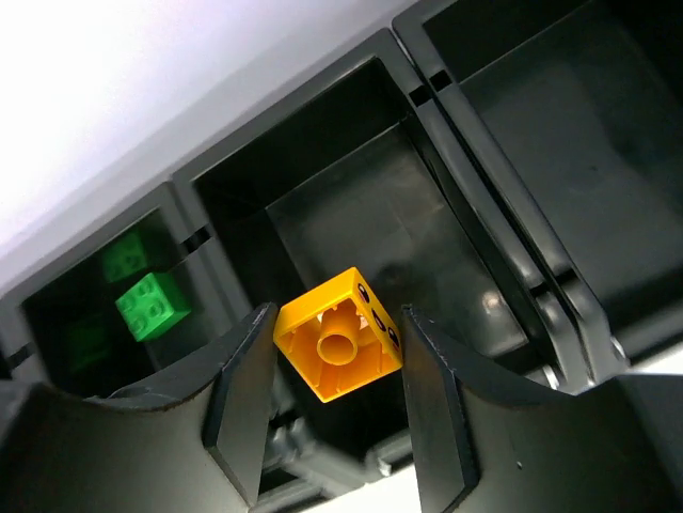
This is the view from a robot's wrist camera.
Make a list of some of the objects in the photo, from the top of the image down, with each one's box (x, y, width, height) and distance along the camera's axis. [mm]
1. black plastic bin: [395, 0, 288, 358], 223 mm
2. black plastic bin: [173, 30, 415, 431], 252 mm
3. black plastic bin: [0, 185, 235, 213], 233 mm
4. green plastic block: [102, 231, 46, 52], 227 mm
5. green plastic block: [116, 273, 74, 68], 259 mm
6. green plastic block: [66, 316, 45, 57], 243 mm

